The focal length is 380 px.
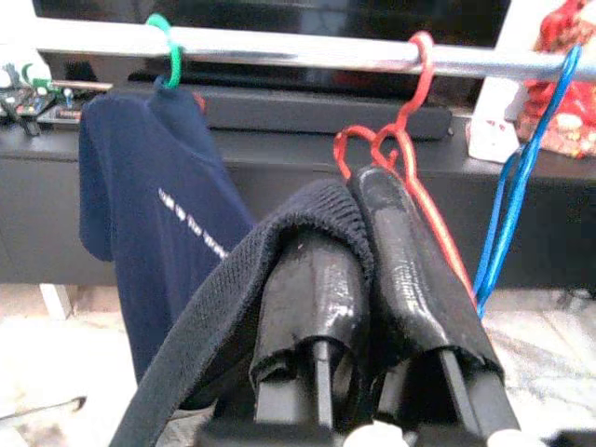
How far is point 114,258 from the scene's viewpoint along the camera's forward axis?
509 millimetres

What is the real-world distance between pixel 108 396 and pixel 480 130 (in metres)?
1.114

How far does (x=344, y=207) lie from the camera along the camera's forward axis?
70mm

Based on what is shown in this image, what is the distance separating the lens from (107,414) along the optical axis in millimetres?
897

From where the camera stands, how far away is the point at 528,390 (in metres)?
1.040

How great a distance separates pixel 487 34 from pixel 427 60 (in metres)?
0.832

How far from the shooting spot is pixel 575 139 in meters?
0.983

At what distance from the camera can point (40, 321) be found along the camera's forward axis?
3.609ft

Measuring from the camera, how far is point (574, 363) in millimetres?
1137

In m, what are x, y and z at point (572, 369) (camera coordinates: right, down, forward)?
(0.802, 0.442, 1.116)

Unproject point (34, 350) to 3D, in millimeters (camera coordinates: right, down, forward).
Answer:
(-723, 358, 1026)

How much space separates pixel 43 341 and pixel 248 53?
1117 mm

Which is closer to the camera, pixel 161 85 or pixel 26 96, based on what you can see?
pixel 161 85

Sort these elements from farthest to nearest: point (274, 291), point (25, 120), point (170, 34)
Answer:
1. point (25, 120)
2. point (170, 34)
3. point (274, 291)

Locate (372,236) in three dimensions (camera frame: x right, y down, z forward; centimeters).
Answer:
(1.3, 0.3, 6.7)

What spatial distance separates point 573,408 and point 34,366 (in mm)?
1425

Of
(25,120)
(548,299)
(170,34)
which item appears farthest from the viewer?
(548,299)

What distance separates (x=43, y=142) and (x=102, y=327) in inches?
22.69

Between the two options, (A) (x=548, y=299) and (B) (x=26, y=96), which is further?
(A) (x=548, y=299)

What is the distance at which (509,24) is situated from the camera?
1035mm

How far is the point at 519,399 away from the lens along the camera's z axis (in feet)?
3.332

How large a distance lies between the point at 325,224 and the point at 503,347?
1.320 m
